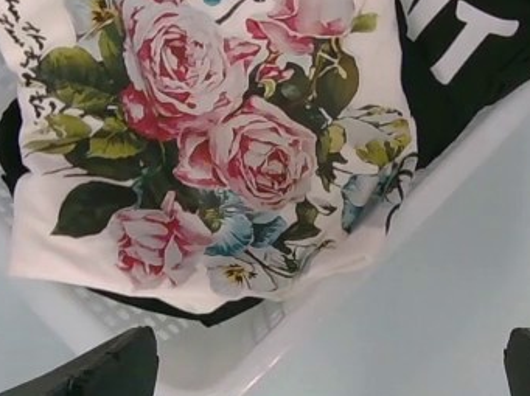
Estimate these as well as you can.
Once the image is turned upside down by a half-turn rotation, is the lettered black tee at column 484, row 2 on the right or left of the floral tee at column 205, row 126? left
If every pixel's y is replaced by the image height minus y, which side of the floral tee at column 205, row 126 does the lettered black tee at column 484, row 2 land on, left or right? right
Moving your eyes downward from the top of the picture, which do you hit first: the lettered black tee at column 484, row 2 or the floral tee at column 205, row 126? the lettered black tee
